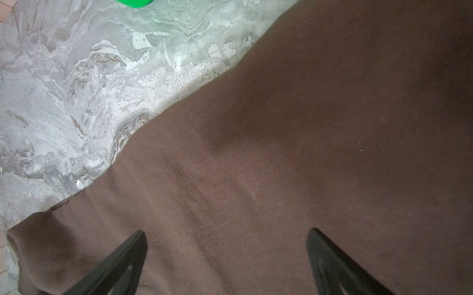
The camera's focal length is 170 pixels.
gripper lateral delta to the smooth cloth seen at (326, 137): right: 82 mm
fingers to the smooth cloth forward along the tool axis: 58 mm
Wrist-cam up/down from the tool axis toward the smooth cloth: up
